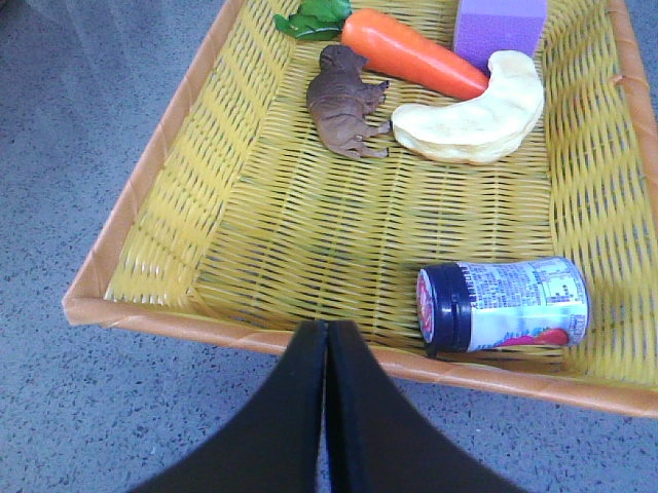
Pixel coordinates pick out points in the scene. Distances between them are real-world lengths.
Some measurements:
Distance (the spot at pixel x=652, y=342, the spot at pixel x=577, y=402) = 0.059 m.
Distance (the spot at pixel x=194, y=197, the spot at pixel x=656, y=230) = 0.254 m.
Distance (the spot at pixel x=345, y=28, the spot at pixel x=524, y=298) = 0.250 m.
which nearer the spot at pixel x=194, y=197 or the spot at pixel x=345, y=28 = The spot at pixel x=194, y=197.
depth of the spot at pixel x=577, y=402 = 0.213 m.
the spot at pixel x=19, y=23 depth from viewpoint = 0.453 m.
